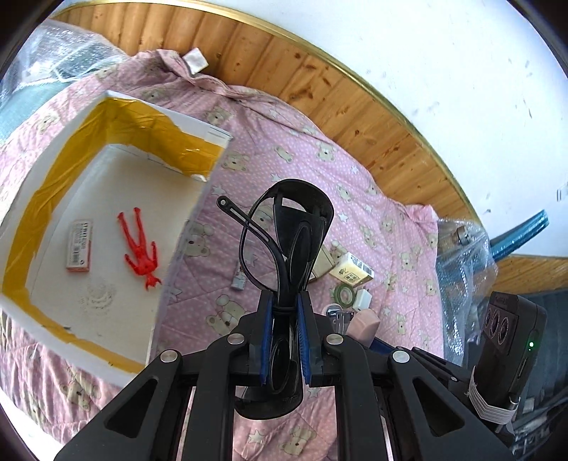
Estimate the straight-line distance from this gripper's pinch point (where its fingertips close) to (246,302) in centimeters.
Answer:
19.3

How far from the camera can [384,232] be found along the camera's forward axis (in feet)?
1.82

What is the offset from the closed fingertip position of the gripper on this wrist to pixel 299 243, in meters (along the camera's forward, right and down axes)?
(-0.017, 0.008, -0.033)

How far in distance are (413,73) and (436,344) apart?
0.76 meters

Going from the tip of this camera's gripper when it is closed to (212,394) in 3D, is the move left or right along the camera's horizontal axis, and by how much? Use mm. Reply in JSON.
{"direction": "left", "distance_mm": 21}

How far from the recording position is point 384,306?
0.44 m

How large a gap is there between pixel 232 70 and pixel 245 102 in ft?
0.32

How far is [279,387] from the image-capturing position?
0.10 meters

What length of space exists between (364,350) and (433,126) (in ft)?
1.94

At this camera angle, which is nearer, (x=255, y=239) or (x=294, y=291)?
(x=294, y=291)

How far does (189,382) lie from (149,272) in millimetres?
230

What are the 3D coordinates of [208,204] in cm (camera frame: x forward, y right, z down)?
(33.7, -12.3, -5.8)

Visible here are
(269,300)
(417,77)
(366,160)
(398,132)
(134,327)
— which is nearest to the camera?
(269,300)

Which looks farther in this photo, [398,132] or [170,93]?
[398,132]

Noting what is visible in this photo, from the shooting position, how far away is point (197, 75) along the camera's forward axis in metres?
0.38

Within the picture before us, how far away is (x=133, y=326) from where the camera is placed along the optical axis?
213mm

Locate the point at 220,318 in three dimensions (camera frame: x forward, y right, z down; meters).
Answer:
(0.278, -0.088, 0.109)

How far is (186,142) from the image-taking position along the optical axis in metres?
0.27

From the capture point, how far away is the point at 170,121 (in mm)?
237

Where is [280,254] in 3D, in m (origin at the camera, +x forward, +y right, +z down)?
(0.114, -0.002, 0.008)

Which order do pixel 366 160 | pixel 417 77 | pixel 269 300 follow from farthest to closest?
1. pixel 366 160
2. pixel 417 77
3. pixel 269 300

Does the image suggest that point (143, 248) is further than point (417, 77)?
No

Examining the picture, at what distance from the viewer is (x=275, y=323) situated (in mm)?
110

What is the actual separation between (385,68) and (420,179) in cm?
35.1

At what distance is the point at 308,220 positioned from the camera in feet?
0.39

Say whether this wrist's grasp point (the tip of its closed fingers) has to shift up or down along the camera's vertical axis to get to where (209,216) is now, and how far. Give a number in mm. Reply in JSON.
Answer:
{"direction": "up", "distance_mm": 72}
